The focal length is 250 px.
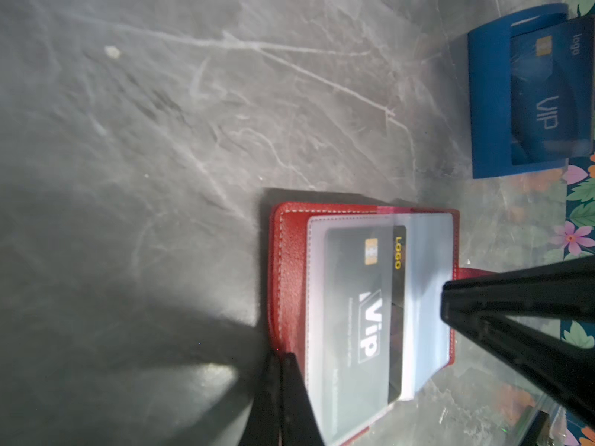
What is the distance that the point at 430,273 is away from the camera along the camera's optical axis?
0.150 m

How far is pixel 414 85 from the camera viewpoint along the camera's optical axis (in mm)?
155

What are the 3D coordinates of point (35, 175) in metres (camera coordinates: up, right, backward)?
(0.010, -0.061, -0.055)

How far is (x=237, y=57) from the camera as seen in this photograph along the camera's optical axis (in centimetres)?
8.5

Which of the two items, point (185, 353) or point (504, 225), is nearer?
point (185, 353)

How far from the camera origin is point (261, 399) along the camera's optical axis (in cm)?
6.9

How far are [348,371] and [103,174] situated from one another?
0.113 m

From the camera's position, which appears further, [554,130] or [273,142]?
[554,130]

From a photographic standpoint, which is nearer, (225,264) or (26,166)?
(26,166)

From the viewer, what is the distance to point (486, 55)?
199 mm

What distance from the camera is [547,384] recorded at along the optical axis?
0.330ft

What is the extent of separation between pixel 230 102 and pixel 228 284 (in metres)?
0.058

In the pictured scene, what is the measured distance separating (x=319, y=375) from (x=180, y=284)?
64 millimetres

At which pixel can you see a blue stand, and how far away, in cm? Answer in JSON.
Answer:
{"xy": [489, 108], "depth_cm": 20.2}

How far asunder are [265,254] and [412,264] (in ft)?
0.282

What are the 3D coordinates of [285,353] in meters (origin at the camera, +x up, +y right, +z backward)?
(-0.044, -0.005, -0.090)

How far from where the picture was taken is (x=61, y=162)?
0.058m

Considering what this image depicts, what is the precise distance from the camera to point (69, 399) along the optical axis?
0.194 ft

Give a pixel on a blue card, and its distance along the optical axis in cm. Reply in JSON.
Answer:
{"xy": [550, 97], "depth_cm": 19.2}
